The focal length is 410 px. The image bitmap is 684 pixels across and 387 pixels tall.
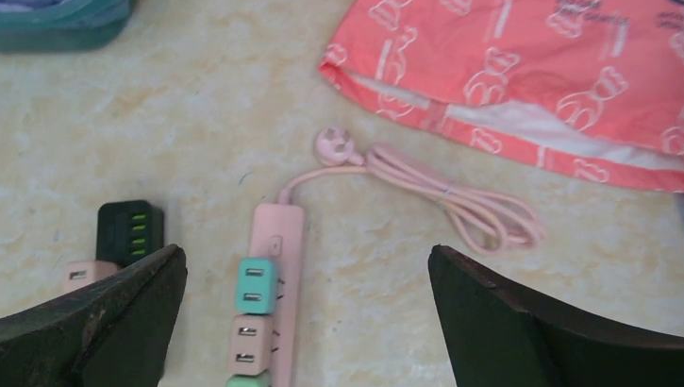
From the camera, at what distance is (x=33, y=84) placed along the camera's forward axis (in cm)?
41.3

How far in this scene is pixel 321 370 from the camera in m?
0.352

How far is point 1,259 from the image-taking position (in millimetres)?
363

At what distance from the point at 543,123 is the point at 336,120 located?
0.210 metres

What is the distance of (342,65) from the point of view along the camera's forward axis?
40.5 cm

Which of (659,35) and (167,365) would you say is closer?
(167,365)

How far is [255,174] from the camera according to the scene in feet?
1.304

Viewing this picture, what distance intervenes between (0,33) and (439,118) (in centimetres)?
46.0

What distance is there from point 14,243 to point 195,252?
174 millimetres

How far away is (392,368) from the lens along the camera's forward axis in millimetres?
355

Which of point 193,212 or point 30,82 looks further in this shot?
point 30,82

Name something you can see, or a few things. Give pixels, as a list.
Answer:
- coiled pink cord (458,198)

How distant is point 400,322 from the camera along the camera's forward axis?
1.201 ft

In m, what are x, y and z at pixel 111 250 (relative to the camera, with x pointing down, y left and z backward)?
(0.049, 0.200, -0.341)

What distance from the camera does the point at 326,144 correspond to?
0.389 m

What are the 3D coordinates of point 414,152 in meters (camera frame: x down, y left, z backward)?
(-0.041, -0.072, -0.412)

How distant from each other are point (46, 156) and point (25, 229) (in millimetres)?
75

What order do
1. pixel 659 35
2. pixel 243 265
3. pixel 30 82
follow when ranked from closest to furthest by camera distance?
pixel 243 265, pixel 659 35, pixel 30 82
